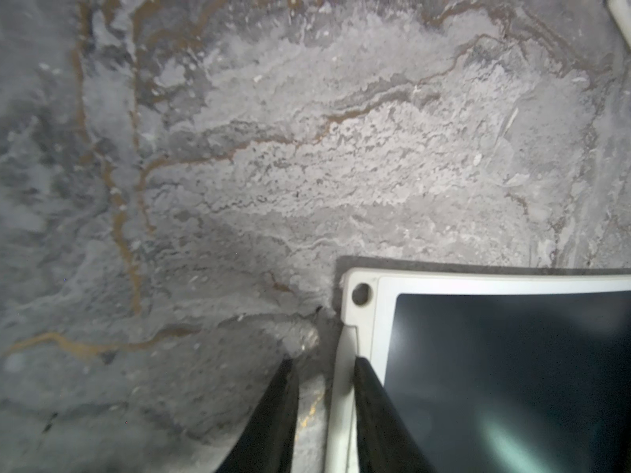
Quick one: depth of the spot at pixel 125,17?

It's about 0.068 metres away.

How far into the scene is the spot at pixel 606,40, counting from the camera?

The spot at pixel 606,40 sits about 0.111 metres away.

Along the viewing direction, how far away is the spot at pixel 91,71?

I'd estimate 0.067 metres.

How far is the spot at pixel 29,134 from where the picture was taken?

About 0.066 metres from the camera.

